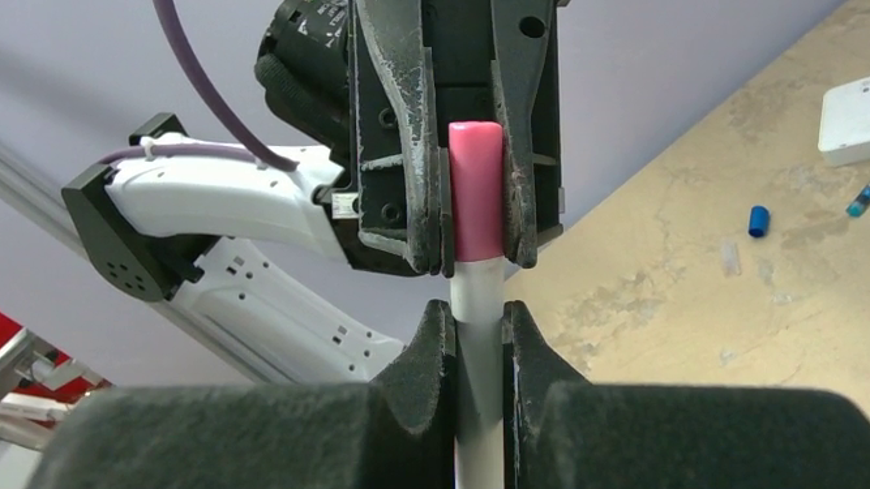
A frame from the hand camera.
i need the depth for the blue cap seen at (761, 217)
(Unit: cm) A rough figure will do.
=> 56 cm
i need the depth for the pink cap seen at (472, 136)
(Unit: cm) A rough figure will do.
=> 12 cm
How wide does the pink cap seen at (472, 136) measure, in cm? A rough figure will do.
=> 1 cm
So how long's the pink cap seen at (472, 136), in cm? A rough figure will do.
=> 3 cm
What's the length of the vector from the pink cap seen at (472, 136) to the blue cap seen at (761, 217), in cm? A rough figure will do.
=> 51 cm
